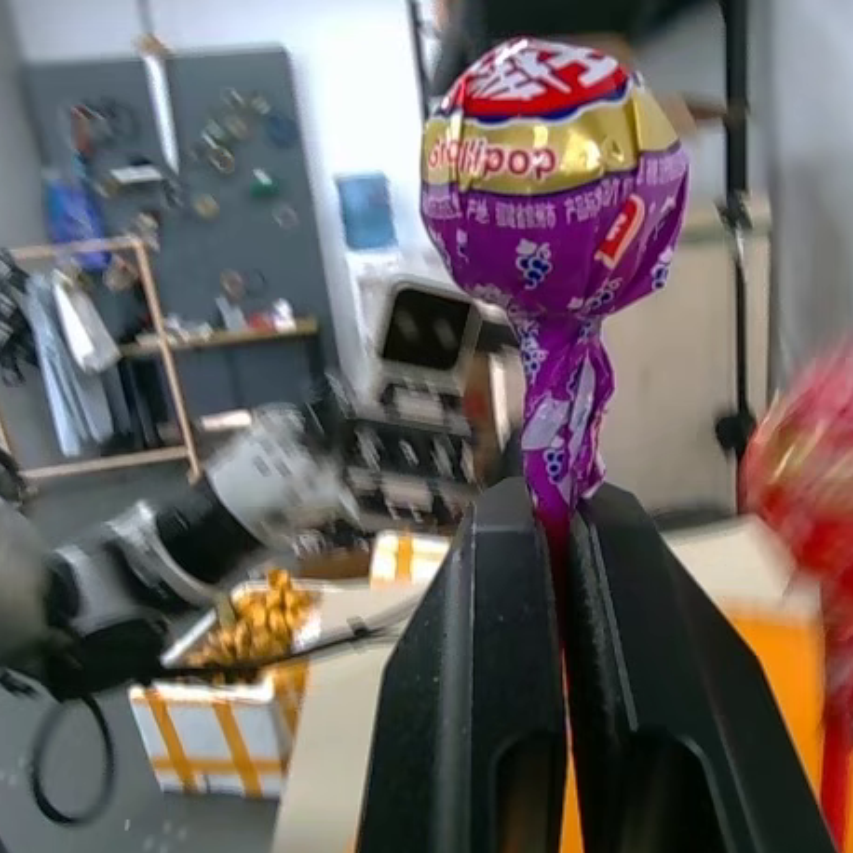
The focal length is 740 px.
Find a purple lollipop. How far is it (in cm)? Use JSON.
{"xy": [554, 168], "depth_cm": 8.3}
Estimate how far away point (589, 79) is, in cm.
8.9
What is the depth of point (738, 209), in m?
1.010
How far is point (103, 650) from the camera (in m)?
0.341
